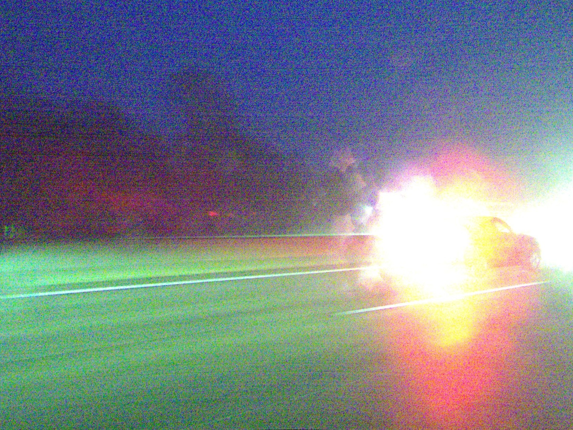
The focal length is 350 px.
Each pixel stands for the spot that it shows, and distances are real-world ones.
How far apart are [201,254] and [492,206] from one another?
39684 millimetres

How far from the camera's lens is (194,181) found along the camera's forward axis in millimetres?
41249

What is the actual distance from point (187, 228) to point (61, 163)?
1321 centimetres

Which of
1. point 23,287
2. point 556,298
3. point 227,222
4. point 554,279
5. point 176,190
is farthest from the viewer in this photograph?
point 227,222

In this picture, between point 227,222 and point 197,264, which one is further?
point 227,222

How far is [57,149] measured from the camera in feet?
113

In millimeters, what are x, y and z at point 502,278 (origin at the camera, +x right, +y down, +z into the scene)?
(5630, 1591, 9012)

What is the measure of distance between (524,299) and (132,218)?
37.4m

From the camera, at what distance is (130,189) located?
123 ft

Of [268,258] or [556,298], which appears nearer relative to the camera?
[556,298]

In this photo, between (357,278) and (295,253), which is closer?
(357,278)

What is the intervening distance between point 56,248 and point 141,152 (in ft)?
102

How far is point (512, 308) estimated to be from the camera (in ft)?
19.8

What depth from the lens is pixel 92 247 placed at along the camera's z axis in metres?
8.67

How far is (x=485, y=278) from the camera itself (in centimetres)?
889

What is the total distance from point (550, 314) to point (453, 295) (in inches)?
65.3

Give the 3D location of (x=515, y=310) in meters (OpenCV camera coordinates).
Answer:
(3.87, 1.55, 5.84)

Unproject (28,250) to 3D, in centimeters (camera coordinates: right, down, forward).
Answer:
(-580, 77, 807)

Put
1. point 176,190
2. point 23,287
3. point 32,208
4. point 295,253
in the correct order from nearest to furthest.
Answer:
point 23,287 < point 295,253 < point 32,208 < point 176,190

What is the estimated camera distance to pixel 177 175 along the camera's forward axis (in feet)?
131

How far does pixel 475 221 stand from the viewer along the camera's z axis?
1509 inches

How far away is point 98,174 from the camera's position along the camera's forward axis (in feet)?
112

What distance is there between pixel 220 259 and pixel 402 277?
16.4 ft
